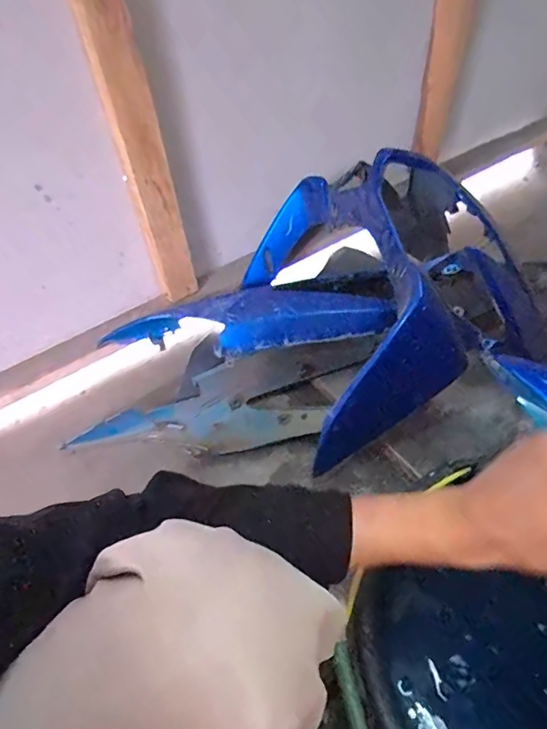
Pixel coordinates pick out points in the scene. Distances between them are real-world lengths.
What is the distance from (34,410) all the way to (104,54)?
1.955ft

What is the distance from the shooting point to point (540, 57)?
1.257m

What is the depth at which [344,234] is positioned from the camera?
0.985 m

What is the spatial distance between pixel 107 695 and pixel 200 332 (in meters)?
0.802

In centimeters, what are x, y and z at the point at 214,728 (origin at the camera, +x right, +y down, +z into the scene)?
(-2.2, 13.5, 18.0)

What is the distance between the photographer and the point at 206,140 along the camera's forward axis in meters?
1.098

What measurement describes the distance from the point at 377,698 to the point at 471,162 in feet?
3.882

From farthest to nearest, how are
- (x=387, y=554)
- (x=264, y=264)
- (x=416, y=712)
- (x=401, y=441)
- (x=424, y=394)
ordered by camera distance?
(x=264, y=264)
(x=401, y=441)
(x=424, y=394)
(x=416, y=712)
(x=387, y=554)

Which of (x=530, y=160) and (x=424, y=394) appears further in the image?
(x=530, y=160)

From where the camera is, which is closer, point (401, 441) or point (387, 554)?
point (387, 554)

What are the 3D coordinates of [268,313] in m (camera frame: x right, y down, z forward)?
(-0.008, -0.080, 0.762)

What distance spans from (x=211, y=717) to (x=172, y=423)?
0.694m

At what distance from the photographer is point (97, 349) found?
2.767ft

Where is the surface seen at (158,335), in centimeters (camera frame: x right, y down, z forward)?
(-20.3, -5.1, 85.5)

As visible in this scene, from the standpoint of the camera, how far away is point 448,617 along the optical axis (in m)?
0.527

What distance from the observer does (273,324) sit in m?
0.759

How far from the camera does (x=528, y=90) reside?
131.1cm

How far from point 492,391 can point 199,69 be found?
2.596ft

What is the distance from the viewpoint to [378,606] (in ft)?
1.706

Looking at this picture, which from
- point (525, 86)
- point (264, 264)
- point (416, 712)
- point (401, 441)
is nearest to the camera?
point (416, 712)

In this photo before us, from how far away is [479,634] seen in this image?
0.517m

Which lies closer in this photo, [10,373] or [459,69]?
[10,373]

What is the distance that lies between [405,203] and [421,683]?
2.478 ft
